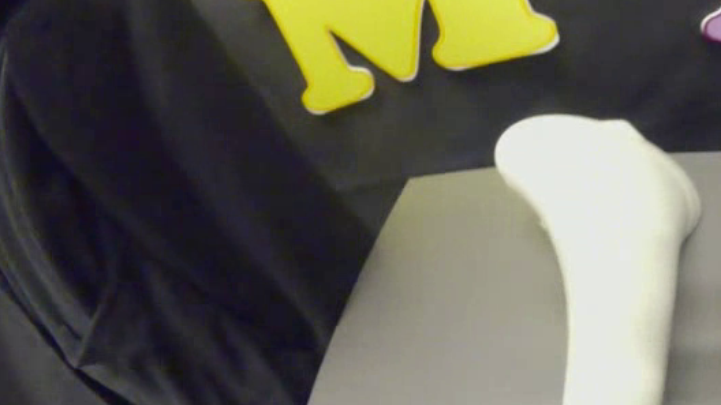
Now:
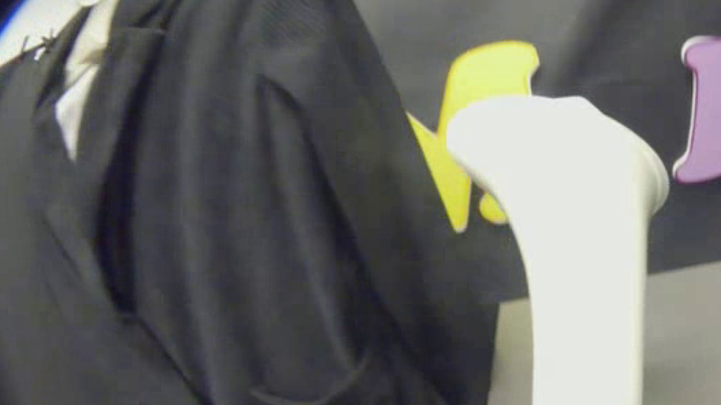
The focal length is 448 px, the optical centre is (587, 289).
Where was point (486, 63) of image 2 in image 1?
out of view
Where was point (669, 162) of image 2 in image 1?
[698, 17]
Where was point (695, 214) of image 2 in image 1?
out of view
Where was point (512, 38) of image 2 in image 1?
out of view
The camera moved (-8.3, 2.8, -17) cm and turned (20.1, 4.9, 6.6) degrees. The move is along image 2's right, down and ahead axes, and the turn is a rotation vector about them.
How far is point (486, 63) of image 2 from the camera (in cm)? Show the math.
Same point in image 1: out of view, so can't triangulate
Depth ≈ 56.9 cm
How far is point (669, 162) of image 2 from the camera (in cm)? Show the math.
Same point in image 1: (698, 17)
Lens distortion: too large to triangulate
Depth ≈ 74.2 cm
